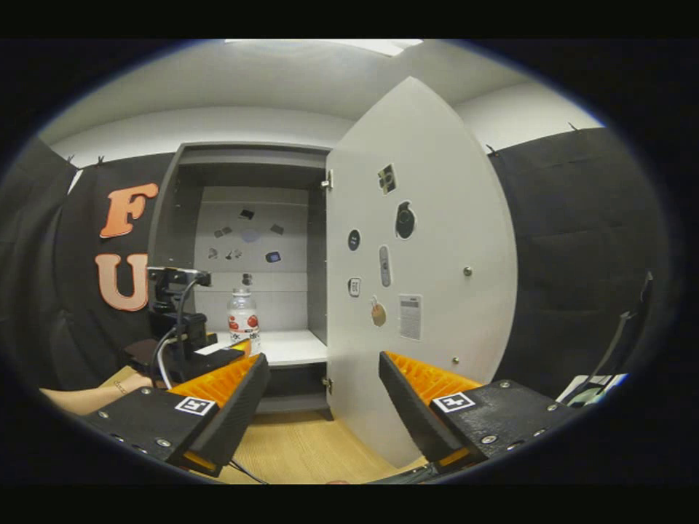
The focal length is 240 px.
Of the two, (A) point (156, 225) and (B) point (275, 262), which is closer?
(A) point (156, 225)

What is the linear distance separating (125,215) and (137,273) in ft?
0.999

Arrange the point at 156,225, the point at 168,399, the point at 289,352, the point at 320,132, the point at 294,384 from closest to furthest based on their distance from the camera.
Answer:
the point at 168,399 → the point at 156,225 → the point at 289,352 → the point at 294,384 → the point at 320,132

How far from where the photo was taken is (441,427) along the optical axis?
62 mm

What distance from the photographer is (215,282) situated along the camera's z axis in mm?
666

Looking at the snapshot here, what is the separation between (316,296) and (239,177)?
0.459 m

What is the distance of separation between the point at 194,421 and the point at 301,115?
207.4 cm

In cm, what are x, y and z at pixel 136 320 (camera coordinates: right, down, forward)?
(-86.9, 25.4, 66.3)

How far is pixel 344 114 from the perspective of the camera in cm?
178.0

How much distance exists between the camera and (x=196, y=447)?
4.0cm

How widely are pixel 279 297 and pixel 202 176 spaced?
49.3cm

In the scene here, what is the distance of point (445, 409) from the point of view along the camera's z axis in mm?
68

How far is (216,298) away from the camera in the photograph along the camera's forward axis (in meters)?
0.664

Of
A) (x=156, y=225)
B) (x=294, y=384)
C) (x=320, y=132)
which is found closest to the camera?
(x=156, y=225)

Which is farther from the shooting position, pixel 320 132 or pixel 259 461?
pixel 320 132

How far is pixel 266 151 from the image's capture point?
511mm

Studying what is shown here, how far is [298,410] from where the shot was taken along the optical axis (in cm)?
52.5

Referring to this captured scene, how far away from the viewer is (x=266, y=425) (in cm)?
49.5

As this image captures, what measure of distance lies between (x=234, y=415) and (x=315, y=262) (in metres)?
0.631

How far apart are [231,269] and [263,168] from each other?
1.213 ft

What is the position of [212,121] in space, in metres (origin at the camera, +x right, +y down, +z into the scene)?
(-0.839, -1.110, 1.136)

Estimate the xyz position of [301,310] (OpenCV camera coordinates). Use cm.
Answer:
(-15.6, 18.1, 77.1)

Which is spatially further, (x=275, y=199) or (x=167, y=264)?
(x=275, y=199)
